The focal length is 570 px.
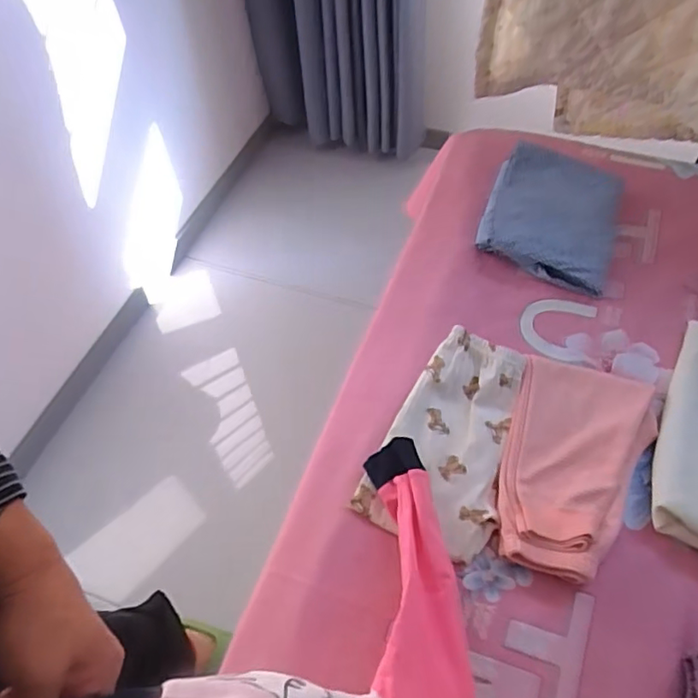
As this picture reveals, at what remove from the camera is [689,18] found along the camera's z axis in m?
0.997

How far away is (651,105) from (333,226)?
0.782 m

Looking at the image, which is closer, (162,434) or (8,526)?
(8,526)

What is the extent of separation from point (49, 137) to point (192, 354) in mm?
744

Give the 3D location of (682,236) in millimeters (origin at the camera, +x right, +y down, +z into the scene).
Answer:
(508, -172, 866)

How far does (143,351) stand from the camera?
1.464 meters

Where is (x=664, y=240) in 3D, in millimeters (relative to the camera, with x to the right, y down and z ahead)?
(481, -165, 867)

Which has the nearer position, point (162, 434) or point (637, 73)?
point (637, 73)

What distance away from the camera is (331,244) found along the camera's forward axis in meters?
1.558

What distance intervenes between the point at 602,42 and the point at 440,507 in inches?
38.03

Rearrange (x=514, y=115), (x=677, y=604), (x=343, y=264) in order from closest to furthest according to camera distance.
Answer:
(x=677, y=604)
(x=514, y=115)
(x=343, y=264)

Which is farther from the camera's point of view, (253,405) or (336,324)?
(253,405)

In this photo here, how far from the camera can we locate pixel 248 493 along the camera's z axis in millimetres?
2533

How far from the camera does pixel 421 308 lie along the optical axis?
2.708ft

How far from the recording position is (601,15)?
3.441 feet

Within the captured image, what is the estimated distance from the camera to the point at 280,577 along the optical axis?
62.7 cm

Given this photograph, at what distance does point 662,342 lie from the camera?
0.756 meters

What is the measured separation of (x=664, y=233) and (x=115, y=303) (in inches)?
45.52

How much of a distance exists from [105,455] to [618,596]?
1295 mm

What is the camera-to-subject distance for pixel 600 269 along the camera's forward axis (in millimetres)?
818

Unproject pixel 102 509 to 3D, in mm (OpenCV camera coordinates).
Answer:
(-654, 425, 1536)

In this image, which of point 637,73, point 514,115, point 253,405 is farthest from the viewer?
point 253,405

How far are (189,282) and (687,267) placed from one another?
1139 mm
